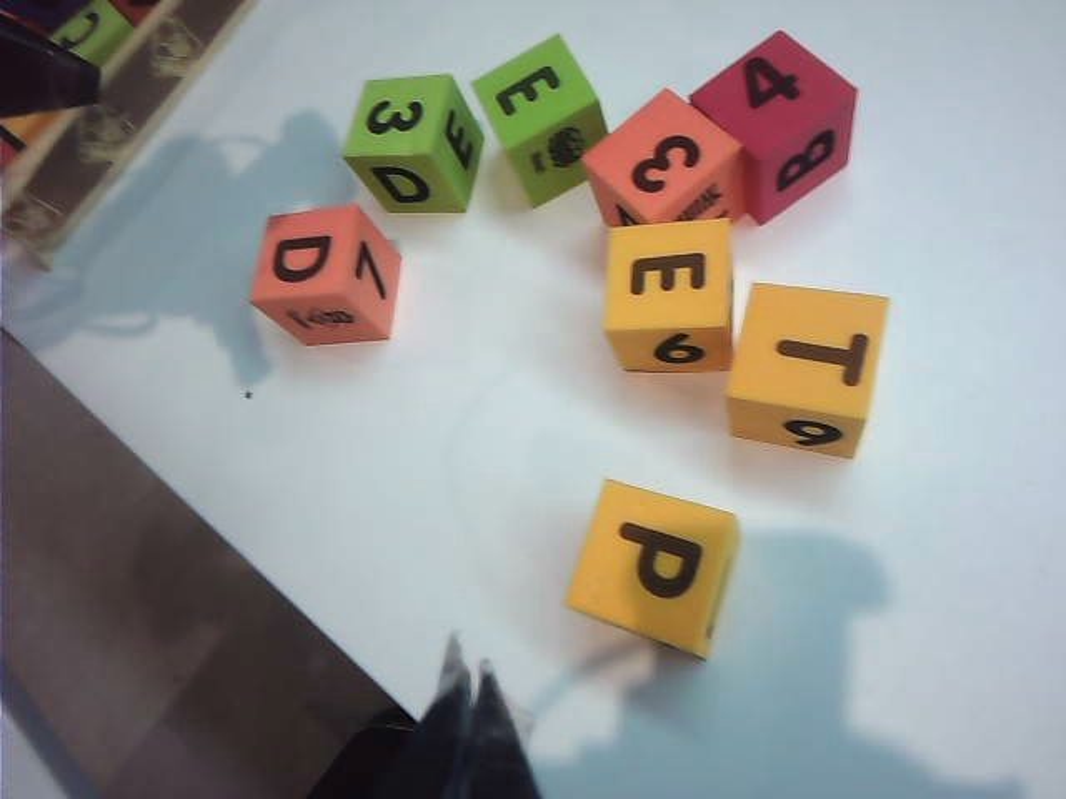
Is it true that the pink cube at pixel 778,100 is anywhere but the right half of the image?
a: yes b: no
Answer: b
Would a line sliding down from the top of the photo reach the P-topped block at pixel 657,556 before the green block at pixel 417,137?
a: no b: yes
Answer: a
If I drag the green block at pixel 417,137 straight away from the pink cube at pixel 778,100, which way does it move in the image, right or left?
a: left b: right
Answer: a
Would pulling the green block at pixel 417,137 toward the P-topped block at pixel 657,556 mean dragging it to the right in the image?
a: no b: yes
Answer: b
